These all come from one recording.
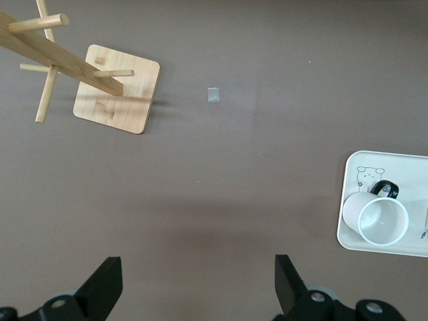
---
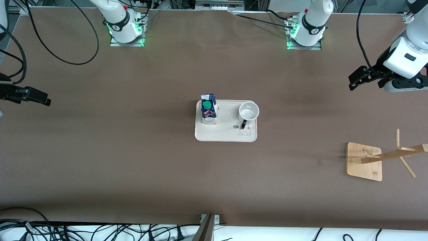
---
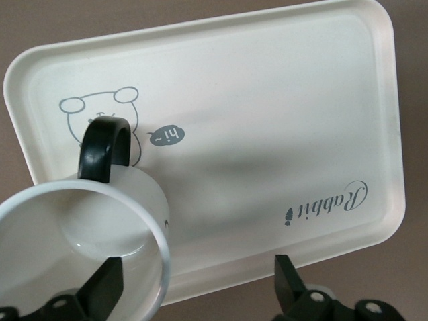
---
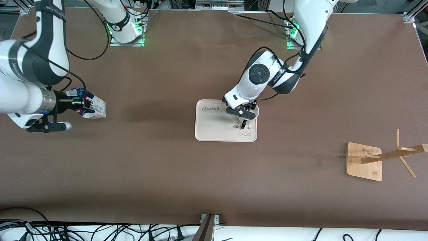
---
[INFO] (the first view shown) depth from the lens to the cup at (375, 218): 553 millimetres
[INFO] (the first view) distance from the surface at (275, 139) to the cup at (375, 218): 274 millimetres
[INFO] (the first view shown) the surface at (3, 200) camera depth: 598 millimetres
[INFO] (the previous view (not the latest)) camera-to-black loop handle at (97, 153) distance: 139 millimetres
